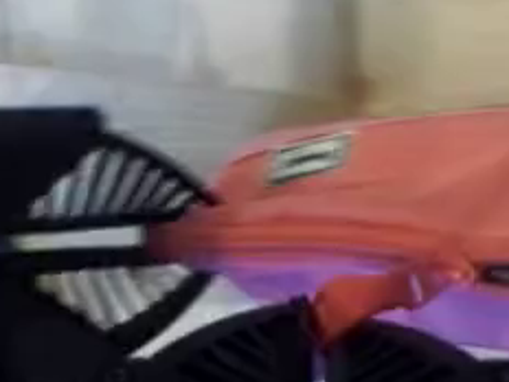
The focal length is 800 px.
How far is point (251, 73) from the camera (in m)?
0.347
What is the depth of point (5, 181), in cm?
24.1
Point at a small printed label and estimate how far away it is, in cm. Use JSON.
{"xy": [310, 156], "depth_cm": 29.2}
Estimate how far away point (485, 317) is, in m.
0.242
